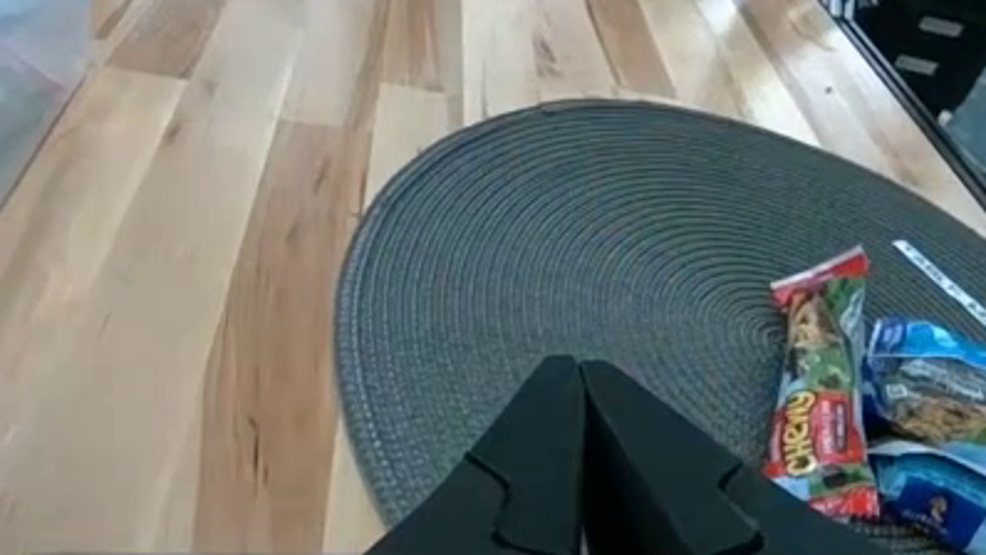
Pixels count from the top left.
- Please report the left/right offset of the red-and-green wrapped bar at [818, 400] from the gripper. Use a full sentence.
- The off-center distance of the red-and-green wrapped bar at [818, 400] from the gripper centerline is 9.3 cm right.
- how far ahead of the gripper tips is the red-and-green wrapped bar at [818, 400] along its axis
Use a full sentence.
- The approach depth from the fingertips to the red-and-green wrapped bar at [818, 400] is about 14.8 cm.
